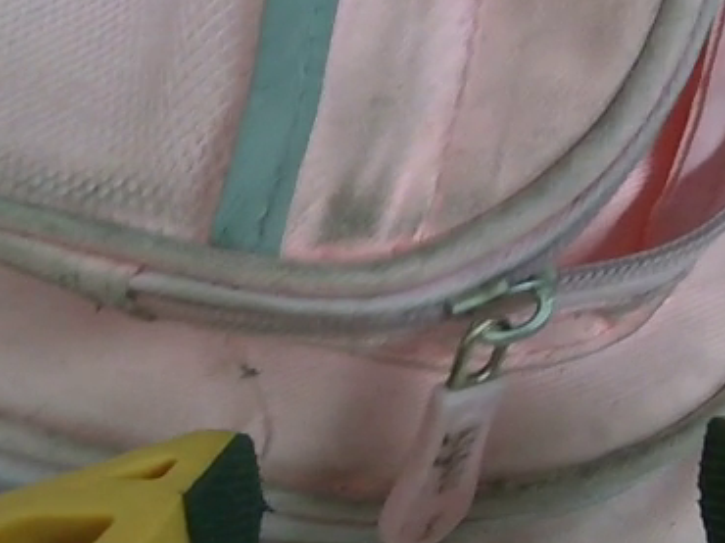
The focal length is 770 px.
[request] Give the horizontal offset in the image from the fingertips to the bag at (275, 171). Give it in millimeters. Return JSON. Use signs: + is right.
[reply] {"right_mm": -27}
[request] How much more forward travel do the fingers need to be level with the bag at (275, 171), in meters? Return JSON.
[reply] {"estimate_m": 0.019}
